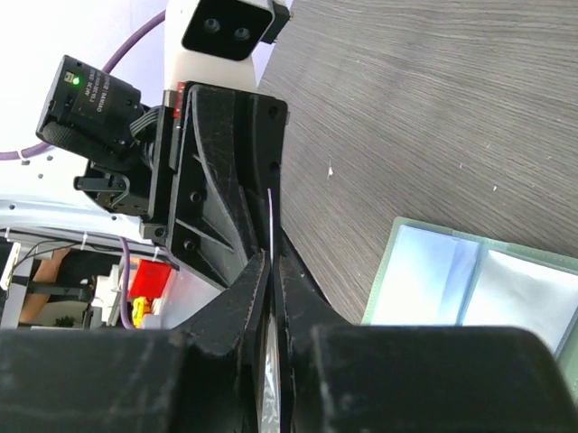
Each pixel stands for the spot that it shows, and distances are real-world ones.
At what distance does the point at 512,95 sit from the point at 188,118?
0.22m

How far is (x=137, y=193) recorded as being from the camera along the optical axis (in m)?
0.31

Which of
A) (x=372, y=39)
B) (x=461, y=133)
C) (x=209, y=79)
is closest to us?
(x=209, y=79)

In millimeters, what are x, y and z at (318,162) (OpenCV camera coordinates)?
(34, -63, 463)

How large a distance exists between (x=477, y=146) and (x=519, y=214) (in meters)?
0.06

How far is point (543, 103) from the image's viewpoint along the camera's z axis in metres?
0.25

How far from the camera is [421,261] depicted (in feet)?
0.97

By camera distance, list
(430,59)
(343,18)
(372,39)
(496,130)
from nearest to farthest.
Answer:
(496,130)
(430,59)
(372,39)
(343,18)

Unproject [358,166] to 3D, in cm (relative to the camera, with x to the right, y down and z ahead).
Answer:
(7.0, -5.0, 39.5)

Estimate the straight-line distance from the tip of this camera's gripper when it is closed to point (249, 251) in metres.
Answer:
0.04

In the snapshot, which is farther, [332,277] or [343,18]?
[343,18]

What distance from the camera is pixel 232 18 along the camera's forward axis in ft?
0.67

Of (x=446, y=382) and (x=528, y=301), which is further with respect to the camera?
(x=528, y=301)

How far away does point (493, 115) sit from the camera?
27.9cm

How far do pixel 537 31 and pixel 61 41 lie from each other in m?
0.64

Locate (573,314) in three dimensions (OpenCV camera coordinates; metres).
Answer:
(0.146, 0.050, 0.204)

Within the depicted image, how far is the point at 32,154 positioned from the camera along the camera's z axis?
0.35m

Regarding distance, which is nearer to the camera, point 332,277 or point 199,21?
point 199,21

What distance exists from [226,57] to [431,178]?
0.607ft

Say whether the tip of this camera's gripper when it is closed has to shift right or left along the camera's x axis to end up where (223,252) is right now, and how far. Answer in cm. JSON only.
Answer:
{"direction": "left", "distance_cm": 2.7}

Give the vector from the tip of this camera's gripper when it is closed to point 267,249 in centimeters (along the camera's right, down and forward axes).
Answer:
(-0.3, -0.1, 4.7)

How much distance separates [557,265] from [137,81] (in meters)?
0.66

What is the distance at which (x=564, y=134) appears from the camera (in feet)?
0.77

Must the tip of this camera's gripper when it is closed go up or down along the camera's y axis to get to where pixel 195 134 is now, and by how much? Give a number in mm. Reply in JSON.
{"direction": "up", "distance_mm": 60}

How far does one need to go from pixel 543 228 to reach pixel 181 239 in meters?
0.21

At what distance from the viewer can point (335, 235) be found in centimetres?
40.4

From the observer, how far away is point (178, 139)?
0.697 feet
